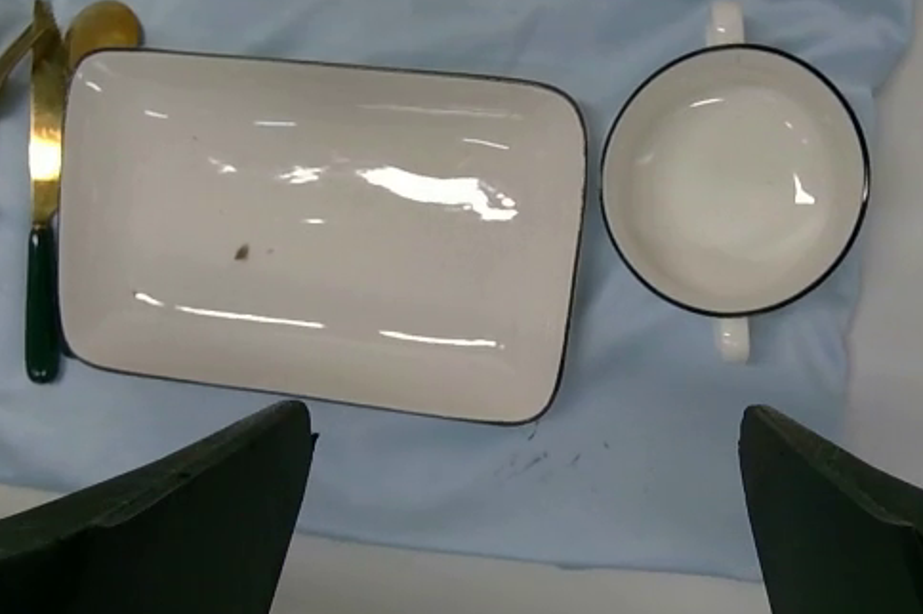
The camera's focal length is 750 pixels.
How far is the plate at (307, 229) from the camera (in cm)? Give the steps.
Physical size ~ 25.1 cm
Opposite edges: (62, 207), (577, 258)
Size in pixels = sqrt((577 - 62)**2 + (258 - 207)**2) = 518 px
Depth = focal length * physical size / size in pixels = 750 * 25.1 / 518 = 36.3 cm
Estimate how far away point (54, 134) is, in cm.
37.6
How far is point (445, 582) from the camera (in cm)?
38.5
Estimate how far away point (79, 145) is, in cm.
35.5
